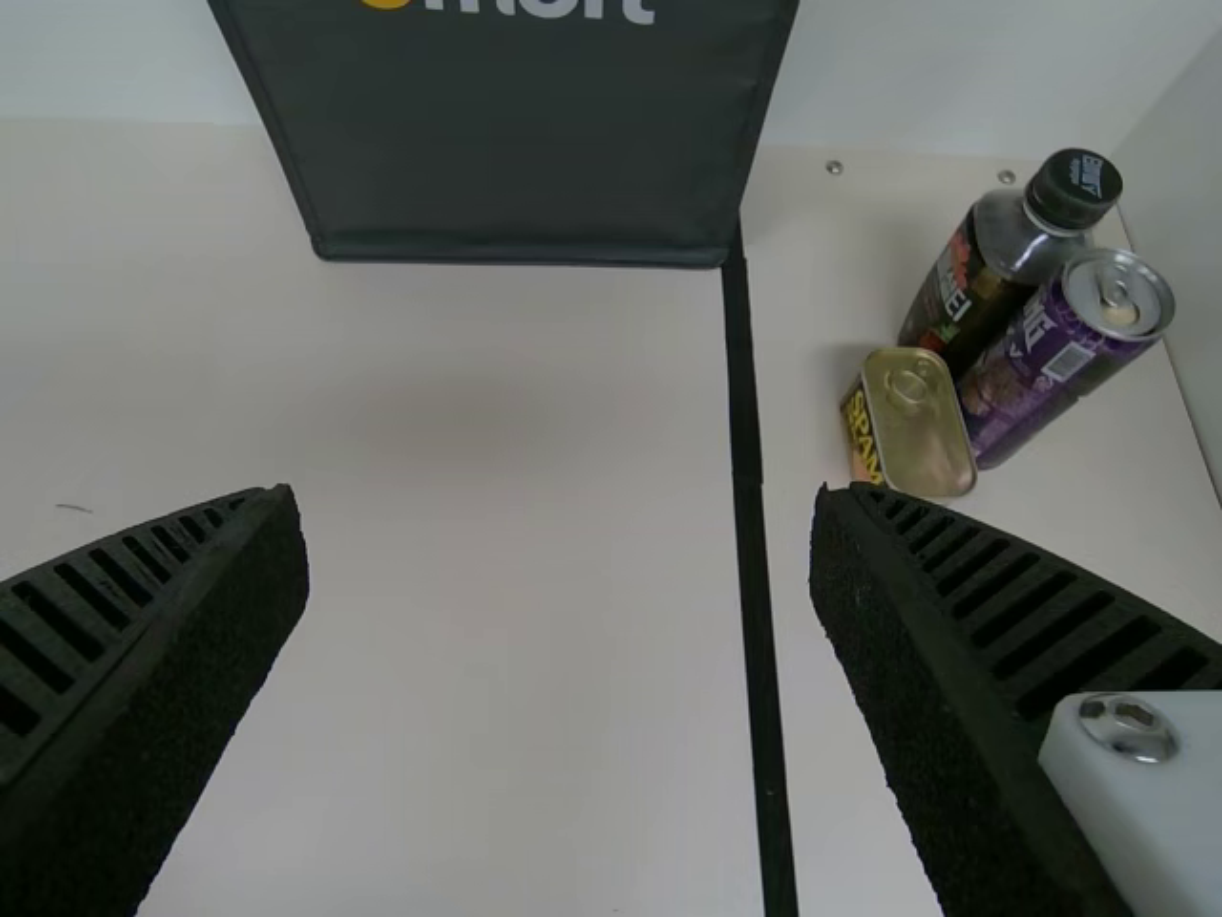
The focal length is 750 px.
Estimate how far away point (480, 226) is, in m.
0.504
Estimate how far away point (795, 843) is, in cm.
38.6
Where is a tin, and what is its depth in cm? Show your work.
Location: (913, 425)
Opposite edges: (847, 435), (962, 415)
Span in pixels = sqrt((962 - 847)**2 + (435 - 415)**2) = 117 px
Physical span ~ 6.7 cm
Depth = focal length * physical span / span in pixels = 750 * 6.7 / 117 = 42.9 cm
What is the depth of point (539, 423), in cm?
48.1
